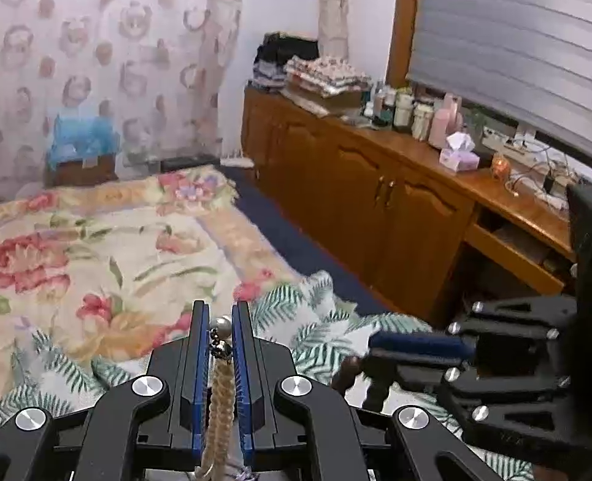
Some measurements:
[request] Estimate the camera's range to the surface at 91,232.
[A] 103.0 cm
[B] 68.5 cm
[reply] A
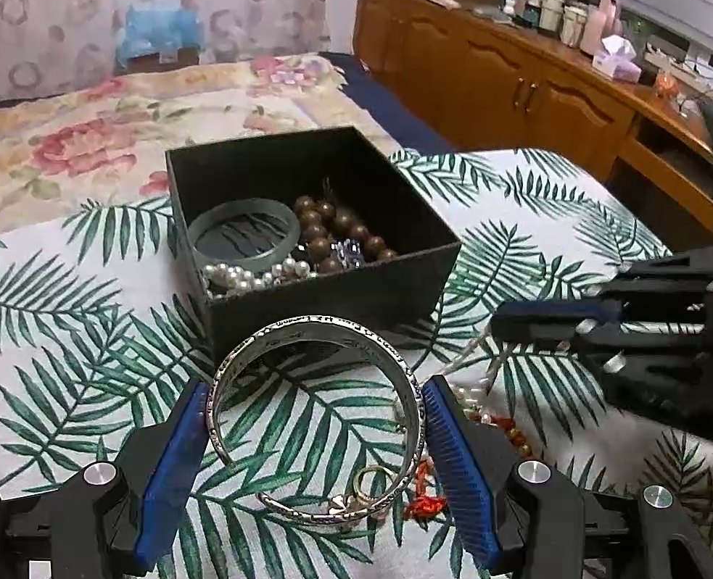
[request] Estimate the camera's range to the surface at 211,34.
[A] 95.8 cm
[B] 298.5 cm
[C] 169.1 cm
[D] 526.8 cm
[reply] C
